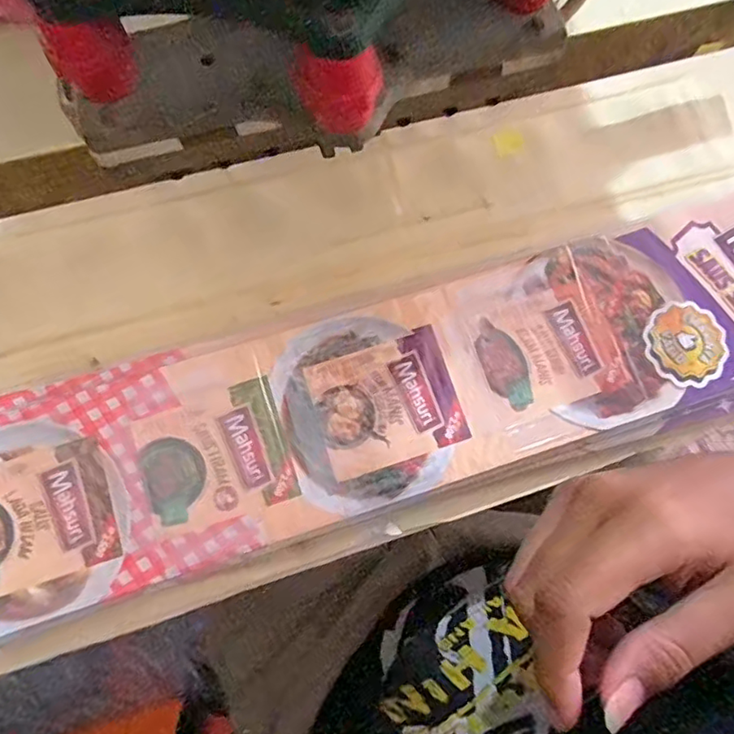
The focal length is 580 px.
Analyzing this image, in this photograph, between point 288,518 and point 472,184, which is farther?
point 472,184

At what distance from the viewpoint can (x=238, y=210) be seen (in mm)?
411

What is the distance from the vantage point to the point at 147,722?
39.0 centimetres

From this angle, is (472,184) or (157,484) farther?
(472,184)

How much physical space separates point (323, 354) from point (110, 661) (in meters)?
0.26

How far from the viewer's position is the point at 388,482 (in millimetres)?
351

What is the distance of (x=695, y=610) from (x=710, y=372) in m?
0.19

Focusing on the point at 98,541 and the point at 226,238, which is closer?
the point at 98,541

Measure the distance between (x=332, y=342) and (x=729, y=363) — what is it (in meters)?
0.25

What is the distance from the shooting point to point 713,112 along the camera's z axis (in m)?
0.43

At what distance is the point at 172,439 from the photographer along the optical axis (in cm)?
35.6

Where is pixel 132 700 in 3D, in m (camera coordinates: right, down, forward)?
(-0.157, 0.223, 0.394)

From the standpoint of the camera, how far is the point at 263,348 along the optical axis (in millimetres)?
369

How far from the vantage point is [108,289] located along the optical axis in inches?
15.87

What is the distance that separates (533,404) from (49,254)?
33.4cm

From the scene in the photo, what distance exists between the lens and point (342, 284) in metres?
0.40

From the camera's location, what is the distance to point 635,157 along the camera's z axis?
0.42 metres

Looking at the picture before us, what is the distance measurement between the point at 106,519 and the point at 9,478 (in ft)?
0.21

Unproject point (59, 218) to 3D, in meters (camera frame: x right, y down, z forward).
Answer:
(-0.206, -0.100, 0.400)

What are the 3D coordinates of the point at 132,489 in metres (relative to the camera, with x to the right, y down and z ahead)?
(-0.138, 0.073, 0.349)

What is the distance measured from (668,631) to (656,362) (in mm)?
192
